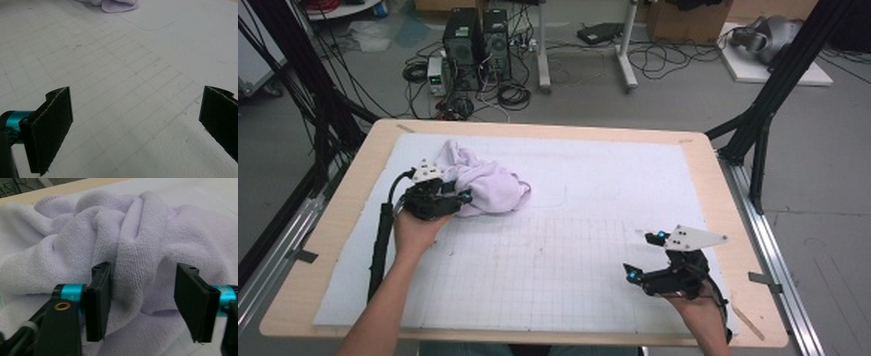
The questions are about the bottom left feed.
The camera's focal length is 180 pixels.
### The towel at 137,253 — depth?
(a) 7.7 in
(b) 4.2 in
b

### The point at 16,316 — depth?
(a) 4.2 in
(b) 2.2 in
a

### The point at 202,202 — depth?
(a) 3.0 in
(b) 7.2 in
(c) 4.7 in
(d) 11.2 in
d

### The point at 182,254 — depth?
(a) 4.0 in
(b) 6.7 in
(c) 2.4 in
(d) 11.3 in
a

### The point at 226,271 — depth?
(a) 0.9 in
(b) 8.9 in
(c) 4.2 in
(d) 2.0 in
c

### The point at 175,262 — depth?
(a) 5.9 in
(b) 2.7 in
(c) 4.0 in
c

